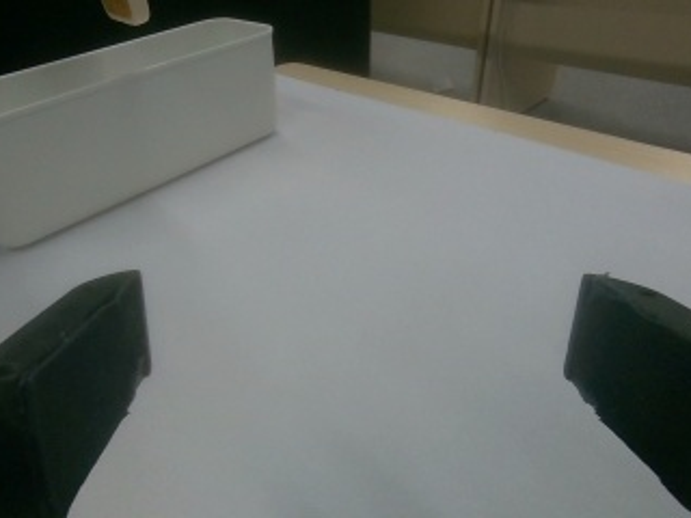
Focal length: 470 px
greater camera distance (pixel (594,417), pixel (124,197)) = Pixel (124,197)
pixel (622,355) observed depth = 81 millimeters
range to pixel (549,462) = 197 millimeters
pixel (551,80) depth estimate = 2205 millimeters
